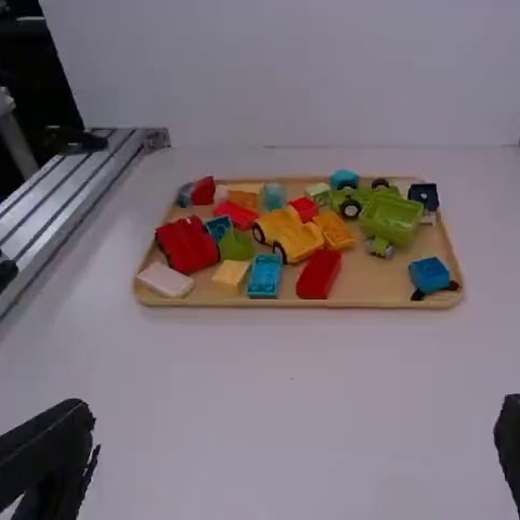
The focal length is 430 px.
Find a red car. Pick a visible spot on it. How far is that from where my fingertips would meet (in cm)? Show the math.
Where the fingertips would meet: pixel (297, 420), depth ≈ 9.5 cm
Red car: pixel (186, 245), depth ≈ 51.6 cm
Ahead = object depth - fingertip depth = 51.6 - 9.5 = 42.1 cm
Right of the fingertips ≈ -13.1 cm
Down from the fingertips ≈ -5.9 cm
Total distance = √(ahead² + right² + down²) = √(42.1² + (-13.1)² + (-5.9)²) = 44.5 cm
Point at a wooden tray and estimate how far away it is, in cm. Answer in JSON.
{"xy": [401, 300], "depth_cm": 46.5}
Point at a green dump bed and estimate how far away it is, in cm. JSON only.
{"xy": [390, 217], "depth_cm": 52.4}
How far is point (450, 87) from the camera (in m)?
0.682
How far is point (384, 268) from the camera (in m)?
0.506
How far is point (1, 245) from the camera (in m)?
0.523
